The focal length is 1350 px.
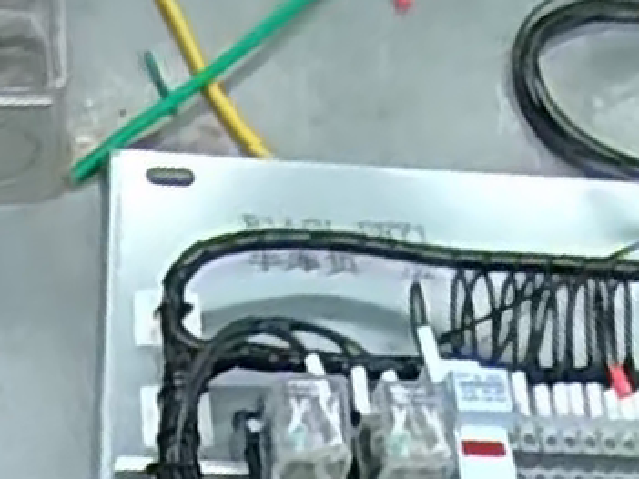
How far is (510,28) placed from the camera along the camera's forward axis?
2.082 ft

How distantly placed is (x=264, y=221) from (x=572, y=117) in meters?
0.157

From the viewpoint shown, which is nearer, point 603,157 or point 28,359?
point 28,359

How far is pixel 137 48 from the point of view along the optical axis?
0.593 meters

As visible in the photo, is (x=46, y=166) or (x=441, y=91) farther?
(x=441, y=91)

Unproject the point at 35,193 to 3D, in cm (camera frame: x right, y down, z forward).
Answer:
(-11.3, -1.8, 52.9)

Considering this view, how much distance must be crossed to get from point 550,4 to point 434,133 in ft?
0.343

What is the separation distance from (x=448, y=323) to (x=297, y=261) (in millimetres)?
64

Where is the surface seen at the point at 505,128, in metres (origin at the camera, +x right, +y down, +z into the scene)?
(0.081, -0.049, 0.597)

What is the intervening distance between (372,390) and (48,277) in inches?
5.39

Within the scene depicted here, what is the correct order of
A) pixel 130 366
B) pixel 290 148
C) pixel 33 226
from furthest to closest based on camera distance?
pixel 290 148
pixel 33 226
pixel 130 366

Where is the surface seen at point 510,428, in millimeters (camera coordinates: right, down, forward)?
(59, 59, 428)

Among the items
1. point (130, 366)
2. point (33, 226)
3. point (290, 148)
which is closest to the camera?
point (130, 366)

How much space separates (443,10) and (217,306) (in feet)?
0.720

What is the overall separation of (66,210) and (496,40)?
22.3cm

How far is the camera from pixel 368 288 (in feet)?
1.683

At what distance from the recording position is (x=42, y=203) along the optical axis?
0.532 meters

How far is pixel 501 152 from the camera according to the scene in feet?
1.925

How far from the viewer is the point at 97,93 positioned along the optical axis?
1.873 feet

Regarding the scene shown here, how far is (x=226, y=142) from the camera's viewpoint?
0.566 m

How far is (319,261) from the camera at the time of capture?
1.706ft

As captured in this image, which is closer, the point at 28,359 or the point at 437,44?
the point at 28,359

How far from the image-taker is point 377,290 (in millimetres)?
512
